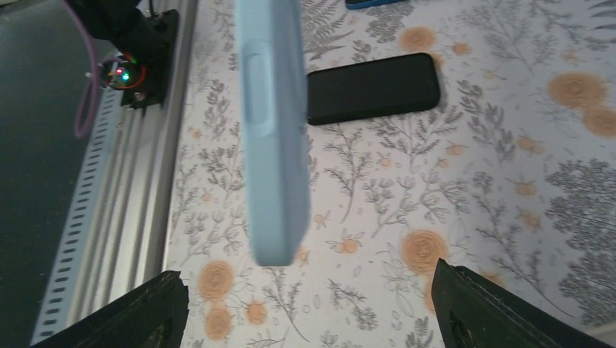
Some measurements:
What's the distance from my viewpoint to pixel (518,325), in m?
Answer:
~0.063 m
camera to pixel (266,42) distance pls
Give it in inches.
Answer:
~3.3 in
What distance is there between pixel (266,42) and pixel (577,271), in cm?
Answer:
~29.1 cm
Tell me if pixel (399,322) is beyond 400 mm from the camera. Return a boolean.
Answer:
false
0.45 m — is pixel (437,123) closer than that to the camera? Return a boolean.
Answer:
true
